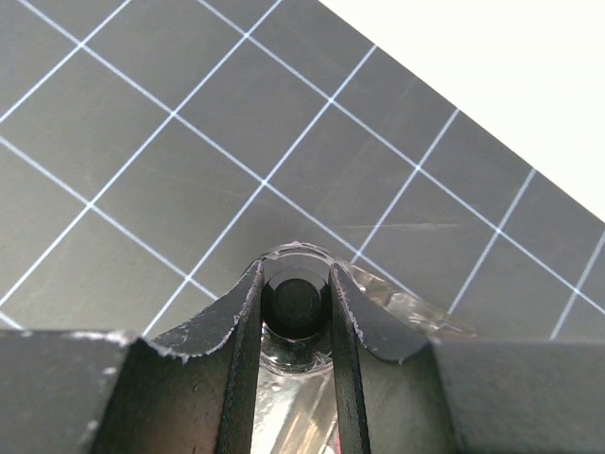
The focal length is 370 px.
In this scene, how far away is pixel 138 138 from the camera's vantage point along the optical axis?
0.329 m

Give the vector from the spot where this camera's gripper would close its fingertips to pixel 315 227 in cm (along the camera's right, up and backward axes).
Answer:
(1.3, 1.7, -19.4)

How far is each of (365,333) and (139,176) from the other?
29.9 cm

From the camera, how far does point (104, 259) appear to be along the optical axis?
0.309 metres

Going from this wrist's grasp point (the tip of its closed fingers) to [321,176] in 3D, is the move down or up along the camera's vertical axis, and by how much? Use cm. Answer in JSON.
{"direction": "up", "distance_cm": 6.6}

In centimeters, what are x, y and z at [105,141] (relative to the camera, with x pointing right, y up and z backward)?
(-17.5, 7.5, -32.4)

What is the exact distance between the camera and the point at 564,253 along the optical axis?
0.383 meters

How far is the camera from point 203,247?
1.063ft

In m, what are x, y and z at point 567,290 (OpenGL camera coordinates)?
(0.271, -0.066, -0.377)

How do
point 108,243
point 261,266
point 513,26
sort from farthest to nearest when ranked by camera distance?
point 513,26 → point 108,243 → point 261,266

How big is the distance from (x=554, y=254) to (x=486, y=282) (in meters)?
0.086

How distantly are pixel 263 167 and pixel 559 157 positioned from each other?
0.305 metres

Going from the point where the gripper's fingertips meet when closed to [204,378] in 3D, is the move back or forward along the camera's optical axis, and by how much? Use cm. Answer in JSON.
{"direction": "back", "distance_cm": 9.6}

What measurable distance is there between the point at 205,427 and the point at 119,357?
35 mm

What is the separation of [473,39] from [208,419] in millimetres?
384

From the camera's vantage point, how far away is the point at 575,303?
37.6cm

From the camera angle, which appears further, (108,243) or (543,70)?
(543,70)

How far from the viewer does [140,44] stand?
0.342m

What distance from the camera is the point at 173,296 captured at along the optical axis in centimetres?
31.4

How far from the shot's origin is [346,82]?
371 mm

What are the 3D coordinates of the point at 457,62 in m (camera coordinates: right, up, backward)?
(0.150, 0.160, -0.359)

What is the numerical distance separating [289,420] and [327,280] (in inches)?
9.01

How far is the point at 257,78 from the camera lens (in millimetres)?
356

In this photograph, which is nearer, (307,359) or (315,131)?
(307,359)

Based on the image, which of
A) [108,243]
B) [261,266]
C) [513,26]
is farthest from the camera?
[513,26]

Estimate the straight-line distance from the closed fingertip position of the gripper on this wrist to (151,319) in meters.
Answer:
0.210

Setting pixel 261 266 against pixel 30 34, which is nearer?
pixel 261 266
